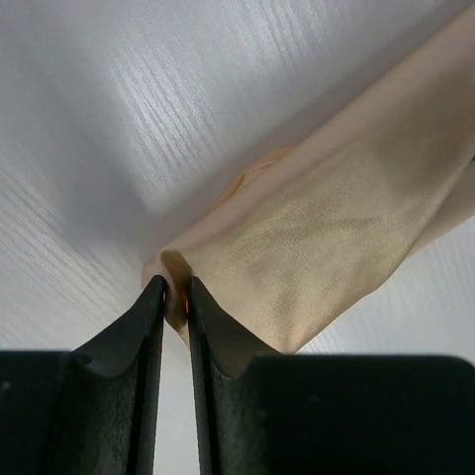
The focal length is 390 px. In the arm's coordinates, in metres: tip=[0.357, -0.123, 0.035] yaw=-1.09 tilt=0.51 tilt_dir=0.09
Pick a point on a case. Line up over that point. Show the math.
Case: pixel (321, 247)
Going straight down, the gripper lands at: (174, 287)
Error right in the picture ≈ 0.063 m
Error up in the picture ≈ 0.010 m
Picture right, in the arm's axes = (cos(yaw), sin(yaw)) = (cos(-1.09), sin(-1.09)) = (0.462, -0.887)
Picture up, in the arm's axes = (-sin(yaw), cos(yaw)) = (0.887, 0.462)
Move = error right × picture right + error up × picture up = 0.063 × (0.462, -0.887) + 0.010 × (0.887, 0.462) = (0.038, -0.051) m
Goal = tip + move = (0.357, -0.123) + (0.038, -0.051) = (0.395, -0.174) m
Length of the move = √(0.038² + (-0.051)²) = 0.064 m
Lined up already (within 0.02 m)? 0.064 ≥ 0.02, so no
